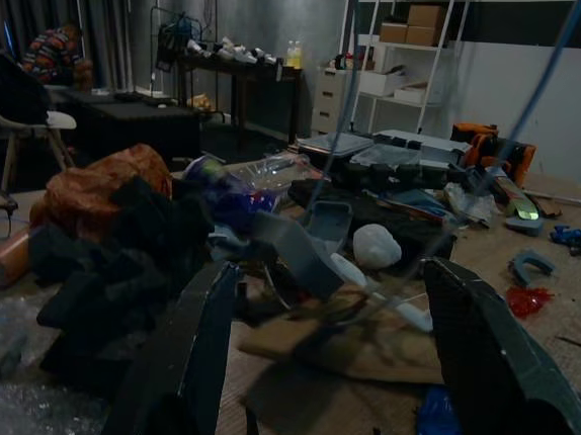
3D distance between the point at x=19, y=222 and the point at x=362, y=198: 41 centimetres.
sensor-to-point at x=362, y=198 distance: 56 centimetres.
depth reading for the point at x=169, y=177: 50 centimetres.
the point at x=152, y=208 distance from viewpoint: 35 centimetres.
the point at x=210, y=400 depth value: 8 centimetres.
